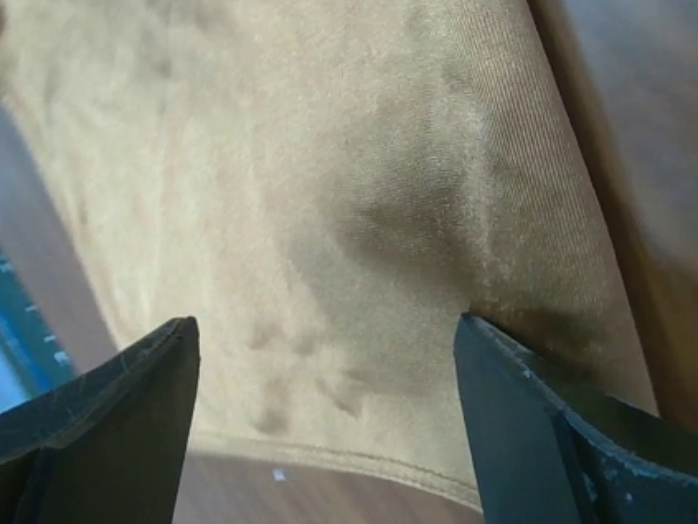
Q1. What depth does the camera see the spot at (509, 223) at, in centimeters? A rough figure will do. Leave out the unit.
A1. 13

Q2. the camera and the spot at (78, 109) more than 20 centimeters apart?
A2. Yep

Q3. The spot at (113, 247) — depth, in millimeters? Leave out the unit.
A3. 270

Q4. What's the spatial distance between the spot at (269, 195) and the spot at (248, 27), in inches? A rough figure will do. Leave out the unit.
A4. 2

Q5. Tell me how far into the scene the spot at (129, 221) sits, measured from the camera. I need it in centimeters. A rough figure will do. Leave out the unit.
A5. 25

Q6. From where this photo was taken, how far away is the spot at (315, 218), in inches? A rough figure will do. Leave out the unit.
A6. 7

